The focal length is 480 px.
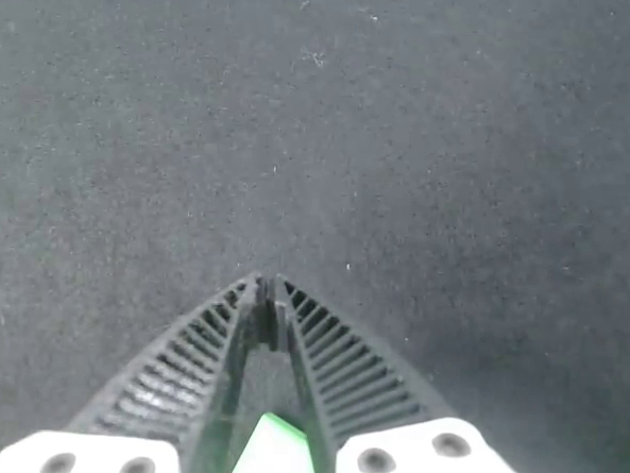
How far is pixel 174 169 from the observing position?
19.5 cm

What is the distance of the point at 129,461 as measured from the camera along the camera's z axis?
72mm

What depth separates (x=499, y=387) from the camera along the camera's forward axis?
15.2cm

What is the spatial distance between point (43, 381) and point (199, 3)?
6.70 inches

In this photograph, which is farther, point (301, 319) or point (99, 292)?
point (99, 292)

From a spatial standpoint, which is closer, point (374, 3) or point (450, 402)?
point (450, 402)

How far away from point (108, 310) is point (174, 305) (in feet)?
0.091

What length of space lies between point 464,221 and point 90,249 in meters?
0.146

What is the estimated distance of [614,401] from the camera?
0.145 m

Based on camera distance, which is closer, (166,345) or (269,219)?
(166,345)

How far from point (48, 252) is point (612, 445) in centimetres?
21.2

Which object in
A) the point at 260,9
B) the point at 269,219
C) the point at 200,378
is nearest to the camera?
the point at 200,378

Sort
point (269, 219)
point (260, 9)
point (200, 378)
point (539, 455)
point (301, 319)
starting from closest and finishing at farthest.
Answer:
point (200, 378) < point (301, 319) < point (539, 455) < point (269, 219) < point (260, 9)

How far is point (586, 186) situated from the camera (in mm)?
160

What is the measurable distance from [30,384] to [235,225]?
101 mm

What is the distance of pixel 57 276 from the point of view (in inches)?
7.69

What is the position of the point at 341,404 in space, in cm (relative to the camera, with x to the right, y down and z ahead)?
(0.5, 3.0, 8.7)

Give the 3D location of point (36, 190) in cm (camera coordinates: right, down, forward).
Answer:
(-12.1, -2.0, 20.8)

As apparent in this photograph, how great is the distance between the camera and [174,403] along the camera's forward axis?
0.086 metres

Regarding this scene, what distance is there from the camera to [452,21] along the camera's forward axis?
0.184 metres

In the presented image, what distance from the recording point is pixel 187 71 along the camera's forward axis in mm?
205

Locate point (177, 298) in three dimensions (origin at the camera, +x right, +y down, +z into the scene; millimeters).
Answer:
(-52, 23, 182)

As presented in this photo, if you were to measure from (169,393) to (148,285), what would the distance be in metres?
0.106
